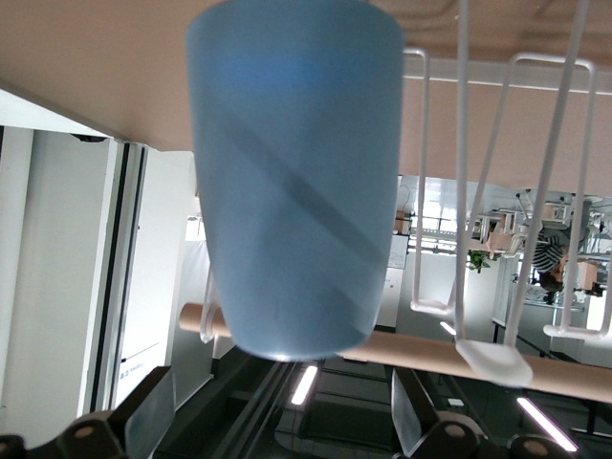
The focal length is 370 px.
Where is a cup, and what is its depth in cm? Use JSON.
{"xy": [292, 182], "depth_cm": 10.2}
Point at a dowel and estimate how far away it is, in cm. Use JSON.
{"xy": [564, 379], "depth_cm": 15.7}
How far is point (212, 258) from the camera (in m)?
0.128
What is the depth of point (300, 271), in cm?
10.8
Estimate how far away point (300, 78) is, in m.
0.095
